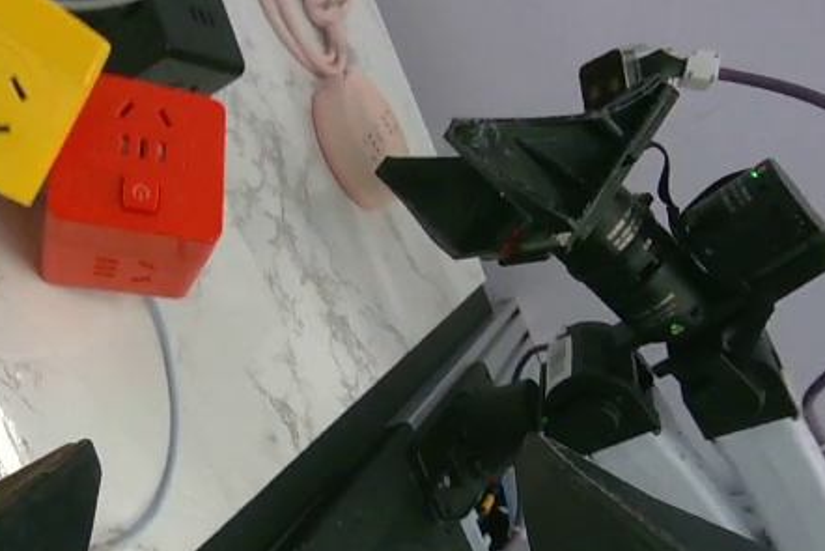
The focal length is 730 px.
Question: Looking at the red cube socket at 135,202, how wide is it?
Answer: It measures about 5.9 cm.

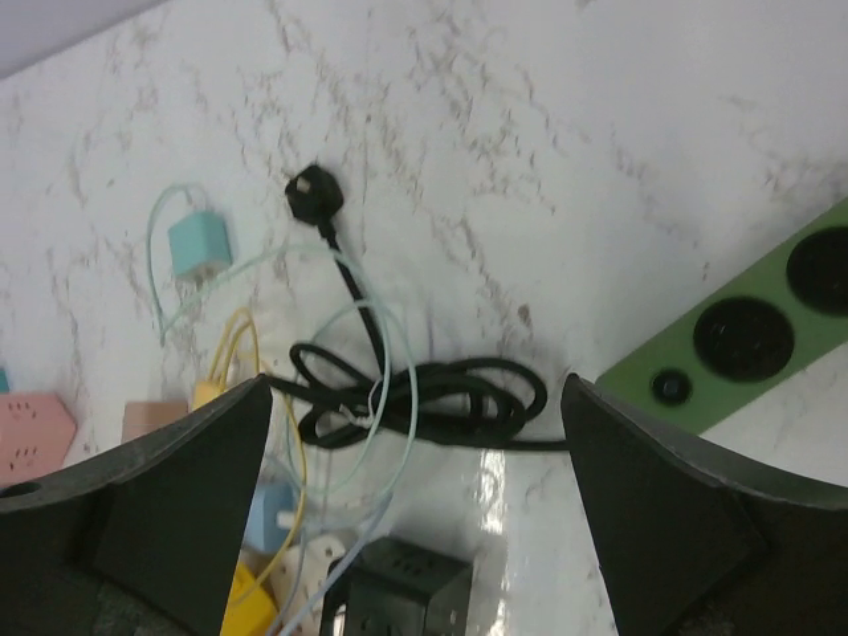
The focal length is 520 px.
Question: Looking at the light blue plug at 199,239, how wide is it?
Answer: It measures about 4.4 cm.

